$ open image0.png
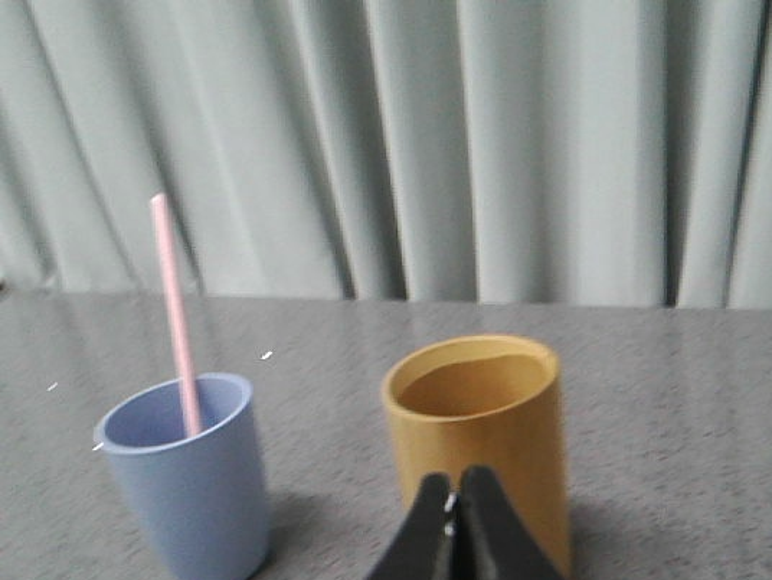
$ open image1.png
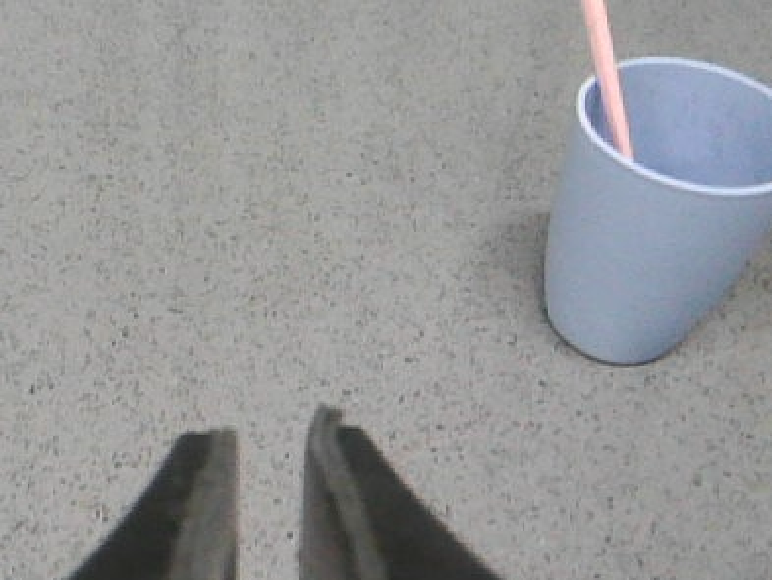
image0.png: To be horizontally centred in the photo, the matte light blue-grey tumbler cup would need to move right.
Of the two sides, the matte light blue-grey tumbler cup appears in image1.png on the right.
